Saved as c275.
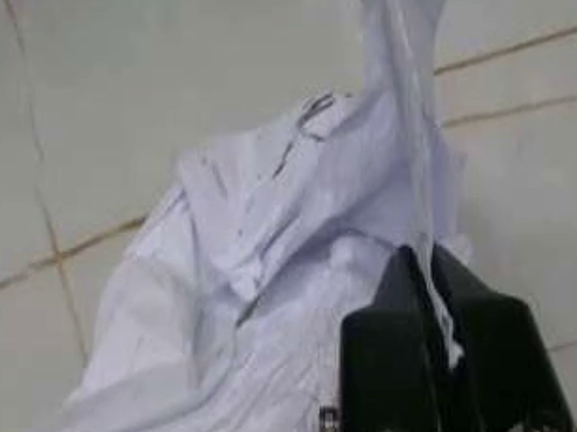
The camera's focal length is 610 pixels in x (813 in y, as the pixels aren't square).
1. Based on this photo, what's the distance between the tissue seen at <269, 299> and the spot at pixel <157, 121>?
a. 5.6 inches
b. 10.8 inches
a
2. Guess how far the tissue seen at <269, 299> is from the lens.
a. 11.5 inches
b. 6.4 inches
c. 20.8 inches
b
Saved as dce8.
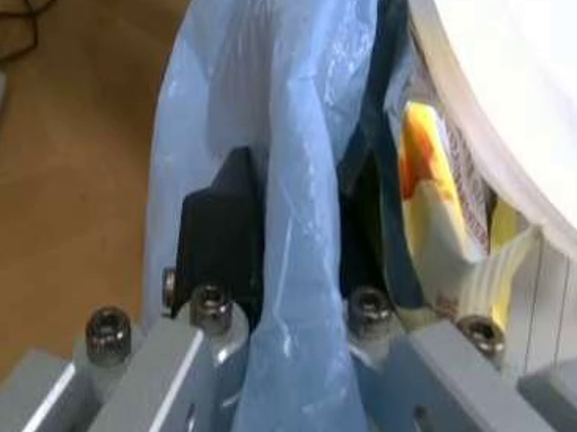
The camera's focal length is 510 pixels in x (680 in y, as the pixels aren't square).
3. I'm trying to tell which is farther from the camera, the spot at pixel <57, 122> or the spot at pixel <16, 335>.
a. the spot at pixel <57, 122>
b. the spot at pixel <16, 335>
a
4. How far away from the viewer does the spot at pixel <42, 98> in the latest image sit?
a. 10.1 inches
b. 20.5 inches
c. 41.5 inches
c
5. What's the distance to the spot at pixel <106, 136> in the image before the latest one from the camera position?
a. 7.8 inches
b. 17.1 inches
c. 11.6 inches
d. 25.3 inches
c
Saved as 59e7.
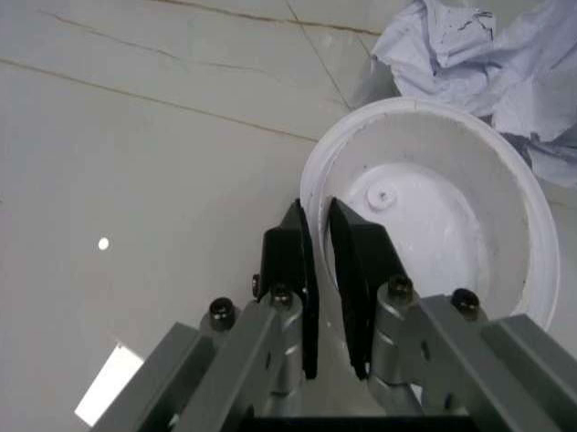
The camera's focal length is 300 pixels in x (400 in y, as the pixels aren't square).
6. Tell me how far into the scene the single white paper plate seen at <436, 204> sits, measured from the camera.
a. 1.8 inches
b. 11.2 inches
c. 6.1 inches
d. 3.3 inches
c
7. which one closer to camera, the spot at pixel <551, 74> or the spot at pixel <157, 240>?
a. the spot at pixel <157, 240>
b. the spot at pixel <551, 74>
a
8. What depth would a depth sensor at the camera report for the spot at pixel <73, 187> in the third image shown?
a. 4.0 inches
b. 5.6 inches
b
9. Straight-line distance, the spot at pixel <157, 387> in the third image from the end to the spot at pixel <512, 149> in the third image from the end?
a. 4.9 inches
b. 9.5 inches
a
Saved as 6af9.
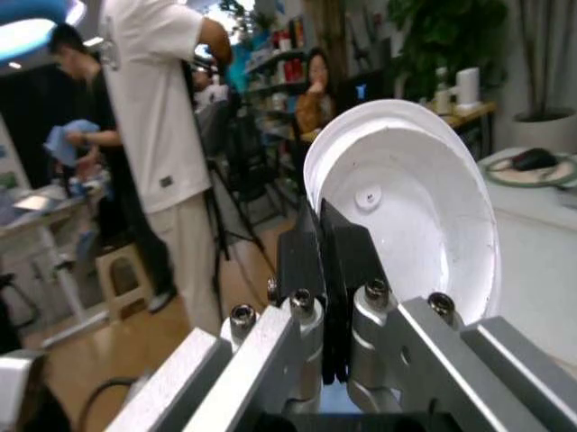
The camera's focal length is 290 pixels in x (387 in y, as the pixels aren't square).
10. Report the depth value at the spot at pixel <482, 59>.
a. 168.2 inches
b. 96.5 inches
b
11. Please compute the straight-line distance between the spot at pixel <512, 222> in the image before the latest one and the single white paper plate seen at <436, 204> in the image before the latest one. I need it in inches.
1.3 inches
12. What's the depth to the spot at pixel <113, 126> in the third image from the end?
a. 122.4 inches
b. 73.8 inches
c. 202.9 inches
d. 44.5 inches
d
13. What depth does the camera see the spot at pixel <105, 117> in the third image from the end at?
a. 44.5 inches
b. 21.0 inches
a
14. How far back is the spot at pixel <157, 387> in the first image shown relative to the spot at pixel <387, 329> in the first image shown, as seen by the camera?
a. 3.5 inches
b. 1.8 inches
b
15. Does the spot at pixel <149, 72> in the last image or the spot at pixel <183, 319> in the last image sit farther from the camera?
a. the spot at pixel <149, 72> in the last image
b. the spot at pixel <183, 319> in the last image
b
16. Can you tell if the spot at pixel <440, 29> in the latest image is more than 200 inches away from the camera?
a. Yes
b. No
b
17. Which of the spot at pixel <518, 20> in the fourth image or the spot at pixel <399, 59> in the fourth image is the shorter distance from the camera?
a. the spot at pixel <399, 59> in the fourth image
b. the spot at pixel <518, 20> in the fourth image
b
